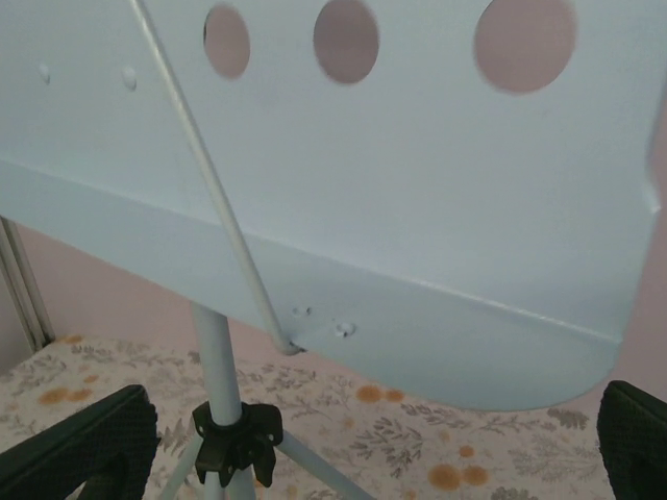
In this image, which is closer: the spot at pixel (566, 411) or the spot at pixel (319, 102)? Answer in JSON.
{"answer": "spot at pixel (319, 102)"}
Need depth of the spot at pixel (647, 76) from the camera. Report lengths in m. Answer in JSON.
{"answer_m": 0.074}
how about the spot at pixel (124, 219), is it farther than 0.1m from the camera
Answer in JSON.
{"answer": true}
How far are the spot at pixel (124, 219) and the spot at pixel (647, 76) from each other? Report lengths in m. Answer in JSON.
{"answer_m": 0.170}
Give me the depth of the spot at pixel (414, 443). Report lengths in m. Answer in JSON.
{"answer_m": 0.610}
From the viewpoint of this shot, is the spot at pixel (123, 332) under 0.3m away? Answer in JSON.
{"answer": false}
